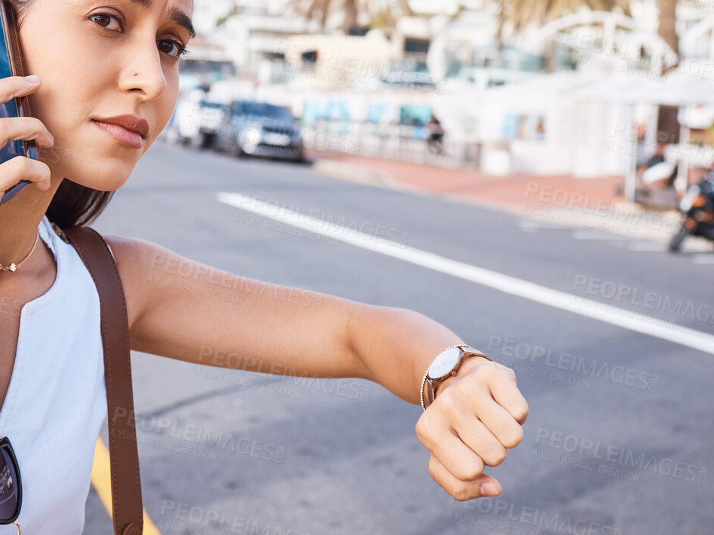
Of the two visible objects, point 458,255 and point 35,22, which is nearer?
point 35,22

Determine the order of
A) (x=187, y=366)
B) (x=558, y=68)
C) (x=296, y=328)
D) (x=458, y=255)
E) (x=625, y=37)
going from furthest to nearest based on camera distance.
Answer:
(x=558, y=68)
(x=625, y=37)
(x=458, y=255)
(x=187, y=366)
(x=296, y=328)

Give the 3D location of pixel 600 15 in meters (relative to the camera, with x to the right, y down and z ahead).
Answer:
(6.41, -6.68, 28.91)

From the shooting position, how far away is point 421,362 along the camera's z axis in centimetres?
166

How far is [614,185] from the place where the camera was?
28.3 meters

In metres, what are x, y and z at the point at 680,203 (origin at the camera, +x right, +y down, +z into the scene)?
(4.76, -0.94, 16.22)

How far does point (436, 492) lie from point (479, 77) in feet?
203

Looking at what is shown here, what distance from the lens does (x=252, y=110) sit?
102 feet

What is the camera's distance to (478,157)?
105 feet

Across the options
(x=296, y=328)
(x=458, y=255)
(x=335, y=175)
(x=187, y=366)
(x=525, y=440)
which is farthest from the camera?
(x=335, y=175)

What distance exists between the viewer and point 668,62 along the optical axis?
2703cm

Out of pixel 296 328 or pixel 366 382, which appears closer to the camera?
pixel 296 328

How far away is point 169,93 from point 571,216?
62.3ft

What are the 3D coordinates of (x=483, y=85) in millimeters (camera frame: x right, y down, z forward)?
(7129, -10326, 61343)

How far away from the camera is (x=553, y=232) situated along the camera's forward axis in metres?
17.5

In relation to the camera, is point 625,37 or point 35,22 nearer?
point 35,22

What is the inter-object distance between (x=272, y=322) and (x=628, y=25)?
1168 inches

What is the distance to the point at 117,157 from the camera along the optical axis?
5.00ft

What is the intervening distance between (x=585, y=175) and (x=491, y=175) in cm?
360

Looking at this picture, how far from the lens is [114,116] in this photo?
151cm

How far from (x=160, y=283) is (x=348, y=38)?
56.3 meters

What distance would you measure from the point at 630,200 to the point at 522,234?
664cm

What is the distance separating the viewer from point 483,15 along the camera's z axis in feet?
253
